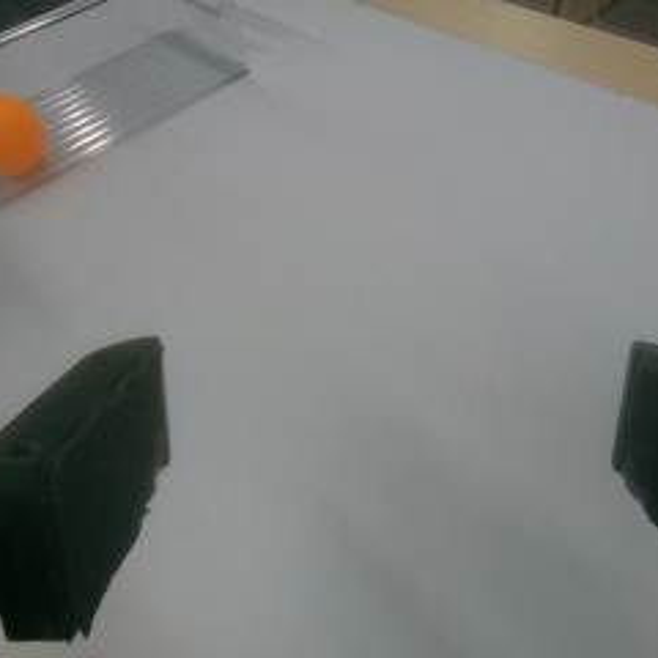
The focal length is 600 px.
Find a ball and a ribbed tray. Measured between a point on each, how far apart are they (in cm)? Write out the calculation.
Ball: at (1, 132), depth ≈ 30.0 cm
Ribbed tray: at (141, 83), depth ≈ 37.2 cm
Difference across the image ≈ 7.3 cm
Depth difference = 37.2 − 30.0 = 7.2 cm
Distance = √(difference across the image² + depth difference²) = √(7.3² + 7.2²) = 10.3 cm
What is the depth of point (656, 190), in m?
0.27
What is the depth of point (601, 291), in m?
0.24
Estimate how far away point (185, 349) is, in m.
0.24
